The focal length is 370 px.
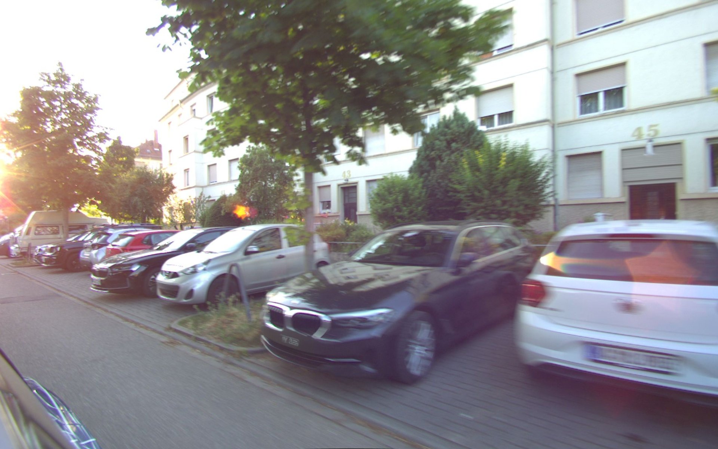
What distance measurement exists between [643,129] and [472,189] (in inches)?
278

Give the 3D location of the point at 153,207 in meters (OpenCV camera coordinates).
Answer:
(-16.67, -1.29, 31.03)

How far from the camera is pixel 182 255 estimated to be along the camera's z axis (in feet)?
24.6

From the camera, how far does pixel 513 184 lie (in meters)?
9.92

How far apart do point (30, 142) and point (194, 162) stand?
16.9m

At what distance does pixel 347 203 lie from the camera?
2271cm

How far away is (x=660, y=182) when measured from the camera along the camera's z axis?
12.8 metres

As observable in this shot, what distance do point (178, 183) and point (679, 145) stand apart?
36140 mm

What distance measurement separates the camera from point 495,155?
11.2 meters

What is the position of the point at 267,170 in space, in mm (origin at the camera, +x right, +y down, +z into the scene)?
(-4477, -2697, 19480)

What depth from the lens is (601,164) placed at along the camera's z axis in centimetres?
1375

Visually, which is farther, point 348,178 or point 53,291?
point 348,178

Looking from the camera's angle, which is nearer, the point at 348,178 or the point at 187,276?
the point at 187,276

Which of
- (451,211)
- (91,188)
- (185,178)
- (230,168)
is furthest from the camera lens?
(185,178)

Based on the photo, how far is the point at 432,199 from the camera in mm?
12622

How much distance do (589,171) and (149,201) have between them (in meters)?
29.9

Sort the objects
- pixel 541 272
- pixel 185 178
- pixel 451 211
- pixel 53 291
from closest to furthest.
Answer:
1. pixel 541 272
2. pixel 53 291
3. pixel 451 211
4. pixel 185 178

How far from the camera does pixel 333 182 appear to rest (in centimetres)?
2256

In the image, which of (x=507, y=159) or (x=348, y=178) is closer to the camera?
(x=507, y=159)

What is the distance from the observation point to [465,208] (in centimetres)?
1169

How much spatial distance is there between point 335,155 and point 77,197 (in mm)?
17243

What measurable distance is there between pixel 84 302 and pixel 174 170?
3418cm

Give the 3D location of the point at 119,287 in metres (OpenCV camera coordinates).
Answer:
(-4.86, 1.31, 7.77)
